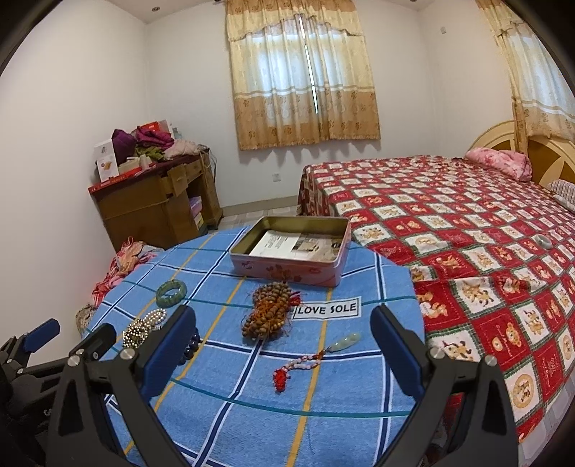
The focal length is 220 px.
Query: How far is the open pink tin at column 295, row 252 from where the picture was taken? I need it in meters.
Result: 0.436
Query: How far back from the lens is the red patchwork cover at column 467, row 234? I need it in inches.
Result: 15.4
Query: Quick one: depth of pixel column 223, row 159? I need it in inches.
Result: 84.5
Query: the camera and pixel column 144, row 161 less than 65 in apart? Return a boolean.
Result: true
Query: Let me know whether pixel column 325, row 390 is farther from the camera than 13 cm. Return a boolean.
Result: true
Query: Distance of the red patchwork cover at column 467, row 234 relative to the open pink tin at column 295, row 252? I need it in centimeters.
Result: 43.1
